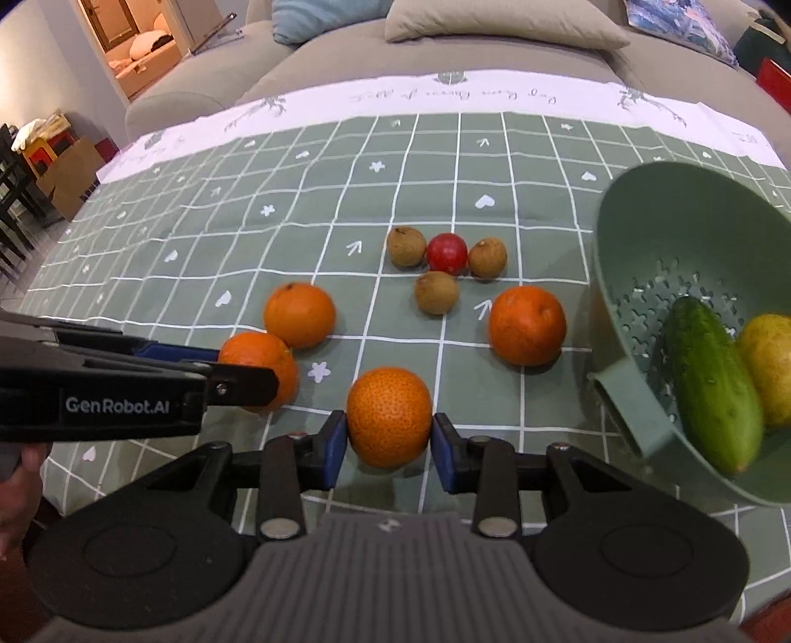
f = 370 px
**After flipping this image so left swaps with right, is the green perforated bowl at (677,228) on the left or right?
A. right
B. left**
B

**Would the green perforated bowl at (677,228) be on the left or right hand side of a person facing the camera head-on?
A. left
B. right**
A

